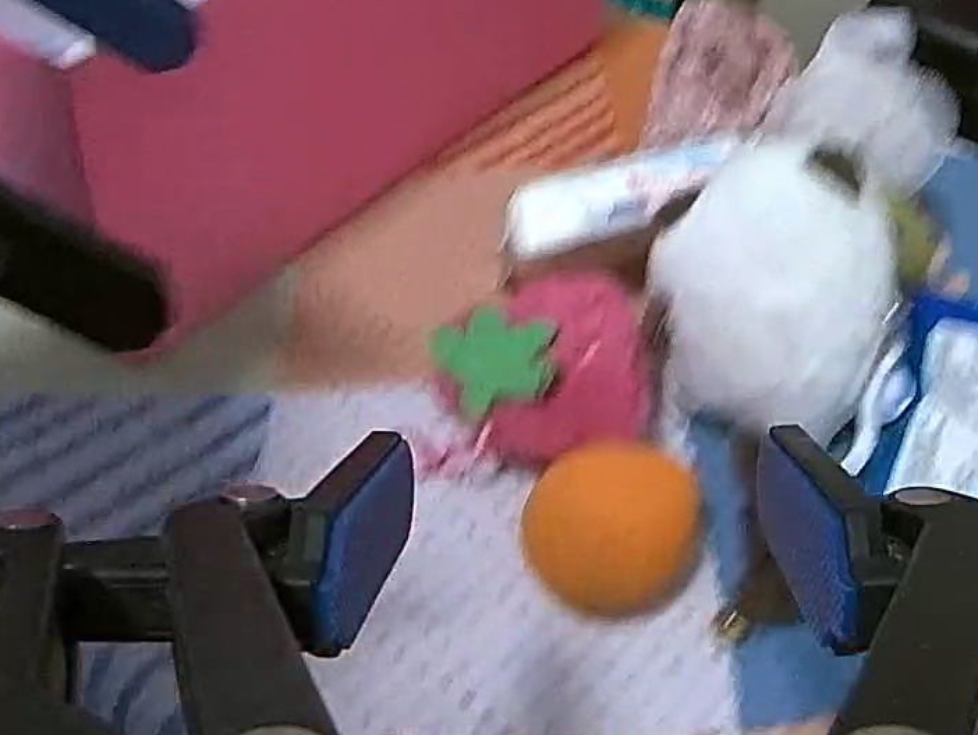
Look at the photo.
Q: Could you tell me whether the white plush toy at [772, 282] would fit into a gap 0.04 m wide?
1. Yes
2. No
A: 2
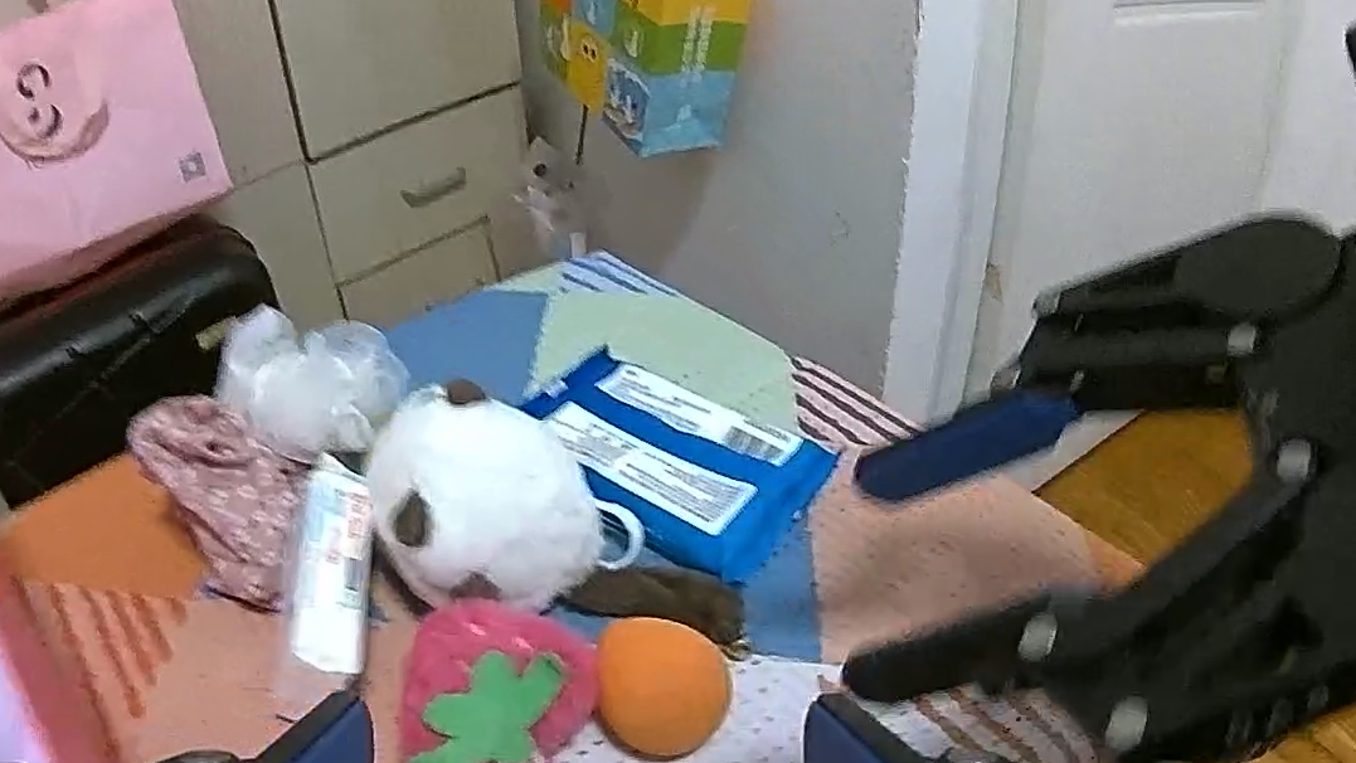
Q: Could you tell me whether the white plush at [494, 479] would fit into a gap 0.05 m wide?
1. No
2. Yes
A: 1
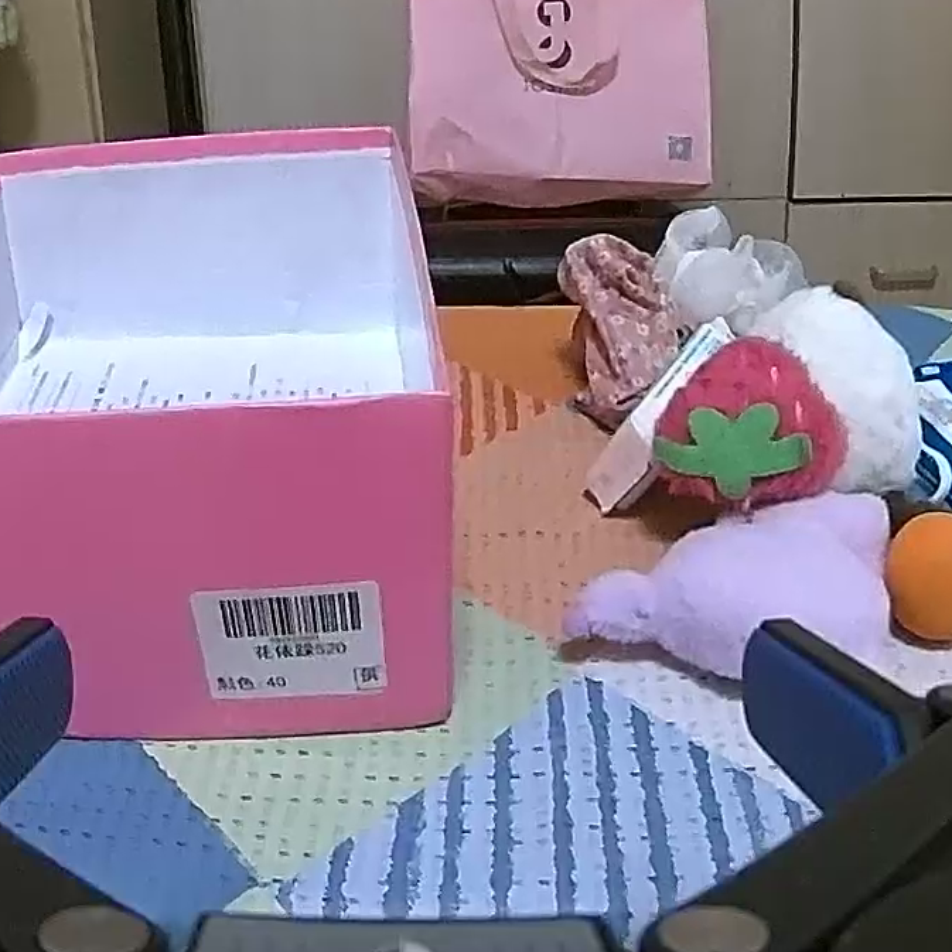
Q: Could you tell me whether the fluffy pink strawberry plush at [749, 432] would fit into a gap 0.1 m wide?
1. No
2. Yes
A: 2
